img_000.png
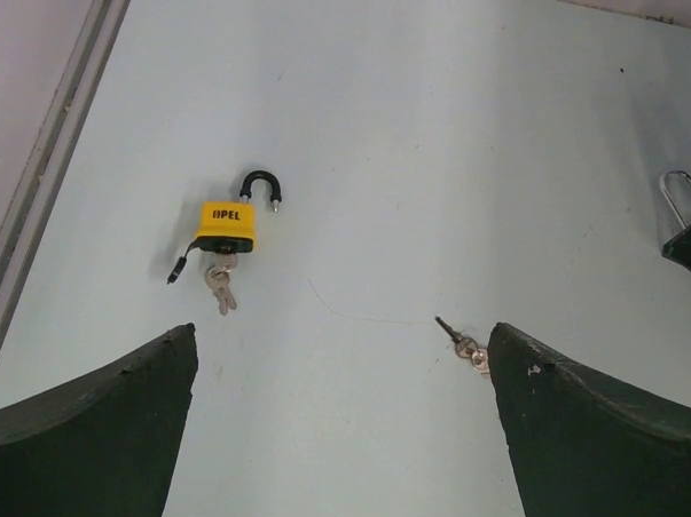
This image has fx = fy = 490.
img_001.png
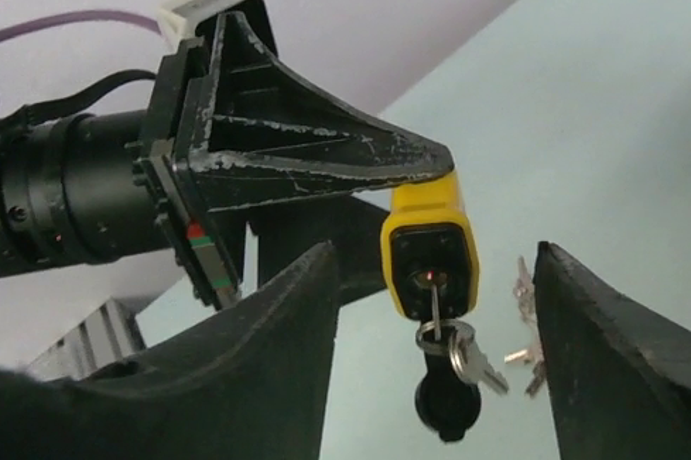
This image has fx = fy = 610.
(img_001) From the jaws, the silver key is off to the right as seen in the photo.
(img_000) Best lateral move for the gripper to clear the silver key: right.
